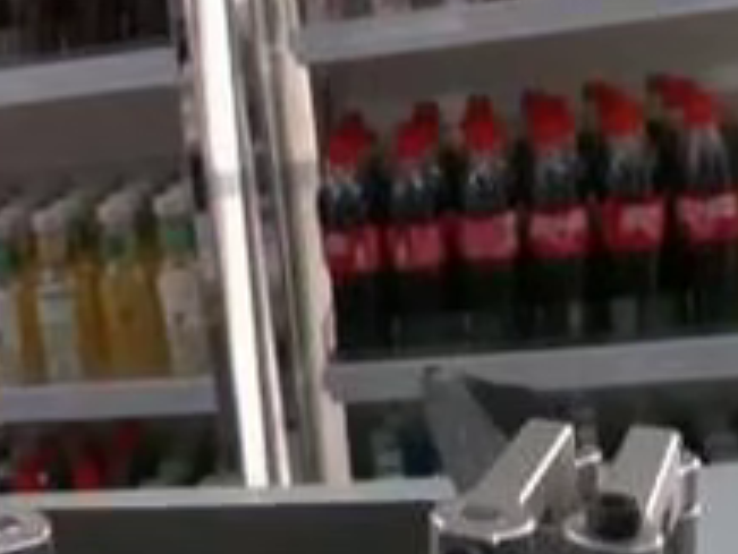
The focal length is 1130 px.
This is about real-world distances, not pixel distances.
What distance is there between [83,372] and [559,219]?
1.764 ft

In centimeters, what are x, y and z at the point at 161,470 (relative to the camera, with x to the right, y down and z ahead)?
(-25.3, 23.3, 136.7)

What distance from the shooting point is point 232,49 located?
42.29 inches

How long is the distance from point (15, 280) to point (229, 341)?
30.4 centimetres

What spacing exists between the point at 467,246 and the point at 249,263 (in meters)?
0.233

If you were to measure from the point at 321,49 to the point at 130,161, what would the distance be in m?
0.486

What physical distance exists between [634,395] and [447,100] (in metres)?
0.422

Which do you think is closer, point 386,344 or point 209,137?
point 209,137

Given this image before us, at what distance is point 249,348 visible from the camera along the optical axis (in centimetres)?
110.9

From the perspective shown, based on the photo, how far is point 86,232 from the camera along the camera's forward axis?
1.270 meters

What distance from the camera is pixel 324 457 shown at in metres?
1.225

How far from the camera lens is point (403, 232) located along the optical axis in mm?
1196

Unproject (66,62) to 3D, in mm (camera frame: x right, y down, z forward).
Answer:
(-329, -232, 1181)

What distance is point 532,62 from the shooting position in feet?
4.848

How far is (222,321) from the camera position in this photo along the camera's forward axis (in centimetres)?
110.5

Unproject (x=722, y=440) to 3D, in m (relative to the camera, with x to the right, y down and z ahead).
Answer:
(0.369, 0.170, 1.309)

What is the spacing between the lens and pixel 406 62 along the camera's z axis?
1.466 metres

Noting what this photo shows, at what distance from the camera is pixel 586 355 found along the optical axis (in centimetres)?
117.8

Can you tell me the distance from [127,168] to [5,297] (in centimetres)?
33.2
